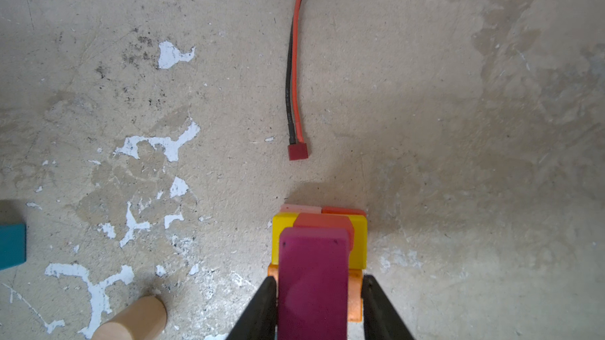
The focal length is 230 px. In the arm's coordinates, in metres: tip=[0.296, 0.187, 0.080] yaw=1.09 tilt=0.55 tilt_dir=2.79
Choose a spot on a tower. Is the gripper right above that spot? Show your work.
Tower: at (320, 240)
Spot straight below the gripper: (315, 290)
Error right in the picture ≈ 0.003 m
Error up in the picture ≈ 0.021 m
Picture right, in the arm's axes = (cos(yaw), sin(yaw)) = (cos(1.09), sin(1.09)) = (0.462, 0.887)
Picture up, in the arm's axes = (-sin(yaw), cos(yaw)) = (-0.887, 0.462)
Move = error right * picture right + error up * picture up = 0.003 * (0.462, 0.887) + 0.021 * (-0.887, 0.462) = (-0.017, 0.012) m
Goal = tip + move = (0.296, 0.187) + (-0.017, 0.012) = (0.279, 0.199) m
Distance to move = sqrt((-0.017)^2 + 0.012^2) = 0.021 m
Lined up (within 0.02 m)? 0.021 >= 0.02, so no
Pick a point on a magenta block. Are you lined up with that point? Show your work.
Magenta block: at (311, 291)
Spot straight below the gripper: (315, 290)
Error right in the picture ≈ -0.001 m
Error up in the picture ≈ 0.002 m
Picture right, in the arm's axes = (cos(yaw), sin(yaw)) = (cos(1.09), sin(1.09)) = (0.462, 0.887)
Picture up, in the arm's axes = (-sin(yaw), cos(yaw)) = (-0.887, 0.462)
Move = error right * picture right + error up * picture up = -0.001 * (0.462, 0.887) + 0.002 * (-0.887, 0.462) = (-0.002, 0.000) m
Goal = tip + move = (0.296, 0.187) + (-0.002, 0.000) = (0.294, 0.187) m
Distance to move = sqrt((-0.002)^2 + 0.000^2) = 0.002 m
Lined up (within 0.02 m)? 0.002 < 0.02, so yes
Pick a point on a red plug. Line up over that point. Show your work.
Red plug: at (297, 152)
Spot straight below the gripper: (315, 290)
Error right in the picture ≈ -0.017 m
Error up in the picture ≈ 0.062 m
Picture right, in the arm's axes = (cos(yaw), sin(yaw)) = (cos(1.09), sin(1.09)) = (0.462, 0.887)
Picture up, in the arm's axes = (-sin(yaw), cos(yaw)) = (-0.887, 0.462)
Move = error right * picture right + error up * picture up = -0.017 * (0.462, 0.887) + 0.062 * (-0.887, 0.462) = (-0.063, 0.014) m
Goal = tip + move = (0.296, 0.187) + (-0.063, 0.014) = (0.233, 0.201) m
Distance to move = sqrt((-0.063)^2 + 0.014^2) = 0.065 m
Lined up before the move (within 0.02 m)? 0.065 >= 0.02, so no
